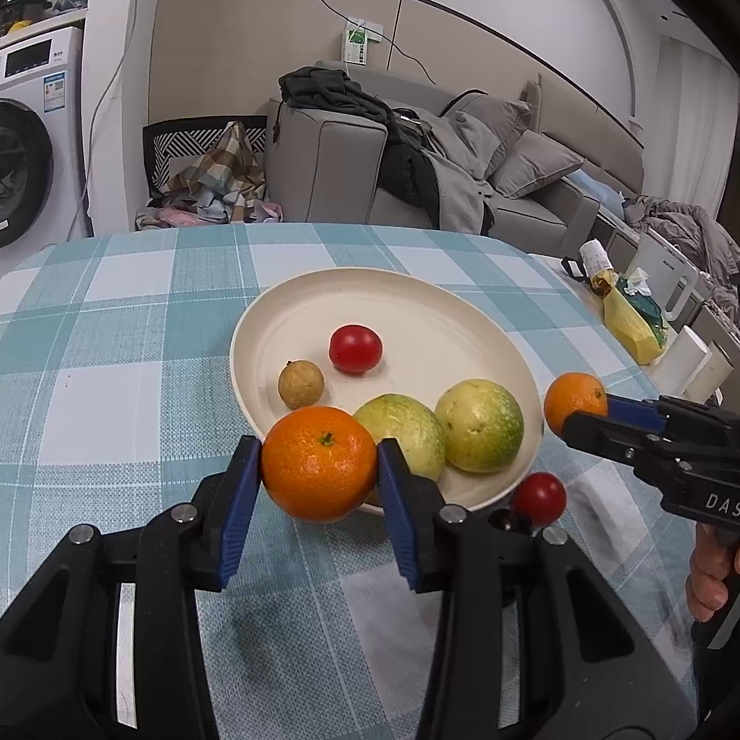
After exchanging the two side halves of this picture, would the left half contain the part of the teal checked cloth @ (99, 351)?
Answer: No
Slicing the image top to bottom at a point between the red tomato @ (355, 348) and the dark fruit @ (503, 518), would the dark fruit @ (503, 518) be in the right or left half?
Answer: Right
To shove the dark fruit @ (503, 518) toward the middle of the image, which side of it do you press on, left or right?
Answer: Right
